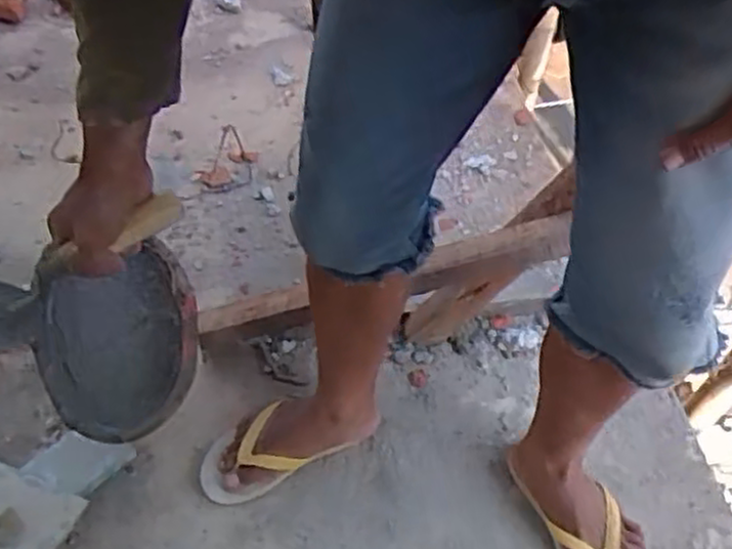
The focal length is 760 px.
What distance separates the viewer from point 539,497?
3.217 ft

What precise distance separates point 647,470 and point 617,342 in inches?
17.32

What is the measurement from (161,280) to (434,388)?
1.417 ft

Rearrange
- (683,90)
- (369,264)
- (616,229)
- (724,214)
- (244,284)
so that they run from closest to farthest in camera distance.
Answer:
(683,90)
(724,214)
(616,229)
(369,264)
(244,284)

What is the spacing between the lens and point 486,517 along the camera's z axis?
1.006m

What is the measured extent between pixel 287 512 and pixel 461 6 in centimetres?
68.9

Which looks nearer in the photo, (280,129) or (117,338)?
(117,338)

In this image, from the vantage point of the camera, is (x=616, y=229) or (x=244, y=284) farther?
(x=244, y=284)

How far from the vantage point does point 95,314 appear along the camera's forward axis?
2.971 feet

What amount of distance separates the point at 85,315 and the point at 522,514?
619 mm

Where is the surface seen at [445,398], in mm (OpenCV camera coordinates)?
(116, 182, 1114)

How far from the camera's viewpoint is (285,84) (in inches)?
60.47

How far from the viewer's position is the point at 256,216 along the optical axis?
1.317 m

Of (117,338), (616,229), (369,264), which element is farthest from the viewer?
(117,338)

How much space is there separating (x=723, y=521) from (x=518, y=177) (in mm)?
666

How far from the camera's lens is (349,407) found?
0.981 meters

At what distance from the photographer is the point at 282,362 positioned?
3.706 ft

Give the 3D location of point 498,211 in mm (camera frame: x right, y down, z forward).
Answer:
(235, -112, 1378)

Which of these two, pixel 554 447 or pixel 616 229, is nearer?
pixel 616 229

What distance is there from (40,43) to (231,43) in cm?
39.5

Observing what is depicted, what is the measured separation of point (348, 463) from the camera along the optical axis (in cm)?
104.7

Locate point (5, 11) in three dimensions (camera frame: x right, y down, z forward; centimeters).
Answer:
(-72.3, -52.6, 153.4)

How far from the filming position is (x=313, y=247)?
770 millimetres
